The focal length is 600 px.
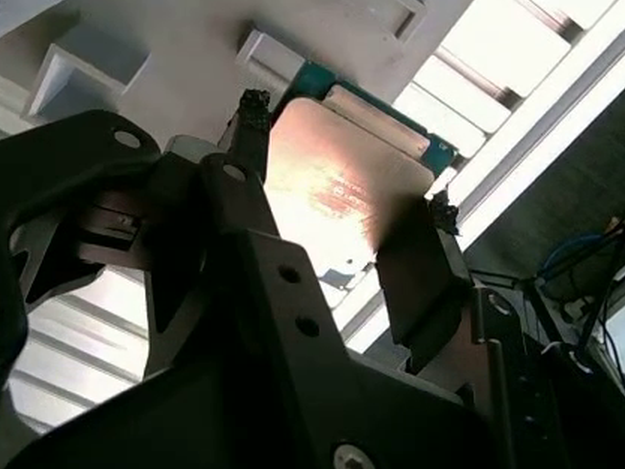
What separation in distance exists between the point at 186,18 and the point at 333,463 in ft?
0.782

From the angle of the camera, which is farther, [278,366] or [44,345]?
[44,345]

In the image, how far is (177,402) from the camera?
7.0 centimetres

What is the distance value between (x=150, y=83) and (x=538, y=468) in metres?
0.247

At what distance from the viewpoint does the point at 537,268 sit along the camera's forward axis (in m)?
1.416

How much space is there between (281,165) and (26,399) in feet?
1.138

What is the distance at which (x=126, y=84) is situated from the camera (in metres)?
0.239

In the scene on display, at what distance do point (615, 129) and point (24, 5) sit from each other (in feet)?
4.155

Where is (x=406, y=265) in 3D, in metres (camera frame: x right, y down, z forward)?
(0.023, 0.008, 0.145)

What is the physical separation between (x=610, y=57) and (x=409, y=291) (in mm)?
208

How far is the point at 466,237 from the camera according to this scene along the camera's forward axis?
334 mm

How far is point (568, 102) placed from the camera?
29.3 centimetres

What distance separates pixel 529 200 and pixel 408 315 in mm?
1267

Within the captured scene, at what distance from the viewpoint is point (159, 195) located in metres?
0.103

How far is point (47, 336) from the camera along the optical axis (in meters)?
0.372

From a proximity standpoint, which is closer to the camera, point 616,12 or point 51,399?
point 616,12

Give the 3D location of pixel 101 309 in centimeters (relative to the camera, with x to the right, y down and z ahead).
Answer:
(-13.0, 4.6, 36.2)

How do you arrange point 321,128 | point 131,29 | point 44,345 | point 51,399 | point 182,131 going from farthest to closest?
point 51,399, point 44,345, point 182,131, point 131,29, point 321,128

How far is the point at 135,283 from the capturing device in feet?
1.148

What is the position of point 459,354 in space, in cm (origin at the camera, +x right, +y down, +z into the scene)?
(2.7, 2.2, 11.1)

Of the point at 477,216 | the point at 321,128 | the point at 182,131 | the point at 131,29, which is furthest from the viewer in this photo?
the point at 477,216

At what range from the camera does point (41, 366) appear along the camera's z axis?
38.6 centimetres

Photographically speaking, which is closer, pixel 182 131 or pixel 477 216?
pixel 182 131
